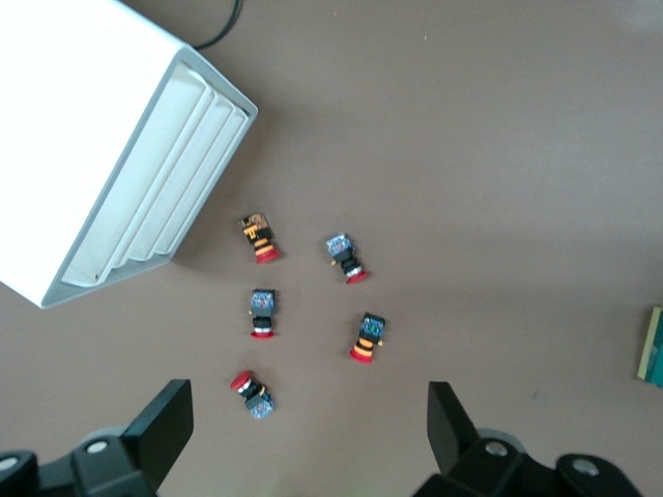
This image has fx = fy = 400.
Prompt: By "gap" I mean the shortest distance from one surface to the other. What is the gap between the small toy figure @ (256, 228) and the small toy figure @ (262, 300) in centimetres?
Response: 4.5

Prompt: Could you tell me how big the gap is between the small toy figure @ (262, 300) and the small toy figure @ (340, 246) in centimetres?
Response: 10.5

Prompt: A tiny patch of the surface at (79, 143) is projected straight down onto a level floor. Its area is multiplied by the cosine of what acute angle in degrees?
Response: 1

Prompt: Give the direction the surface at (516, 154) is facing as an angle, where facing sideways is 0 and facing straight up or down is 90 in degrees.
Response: 90

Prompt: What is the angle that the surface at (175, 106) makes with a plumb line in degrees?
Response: 17

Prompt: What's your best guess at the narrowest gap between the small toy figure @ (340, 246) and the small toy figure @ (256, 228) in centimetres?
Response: 7.5

